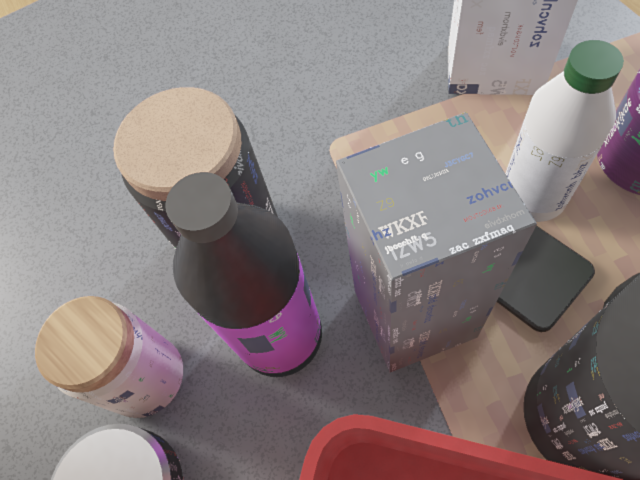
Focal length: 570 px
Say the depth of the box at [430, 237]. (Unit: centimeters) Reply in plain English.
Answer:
The box at [430, 237] sits about 25.7cm away.
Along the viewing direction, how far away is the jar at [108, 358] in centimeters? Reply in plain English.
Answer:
Maybe 33.7cm.
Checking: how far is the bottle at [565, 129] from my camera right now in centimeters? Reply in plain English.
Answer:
Estimated at 35.8cm.
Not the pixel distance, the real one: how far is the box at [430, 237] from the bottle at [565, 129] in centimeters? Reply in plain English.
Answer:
Around 16.1cm, point to point.
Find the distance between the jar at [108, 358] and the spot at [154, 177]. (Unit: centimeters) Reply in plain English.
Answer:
Close to 11.1cm.
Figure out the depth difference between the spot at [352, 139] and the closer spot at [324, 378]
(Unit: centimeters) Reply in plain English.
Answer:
Approximately 8.9cm.
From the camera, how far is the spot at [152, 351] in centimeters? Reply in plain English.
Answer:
The depth is 37.5cm.
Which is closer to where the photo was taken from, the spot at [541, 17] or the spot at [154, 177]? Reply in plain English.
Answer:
Looks like the spot at [154, 177].
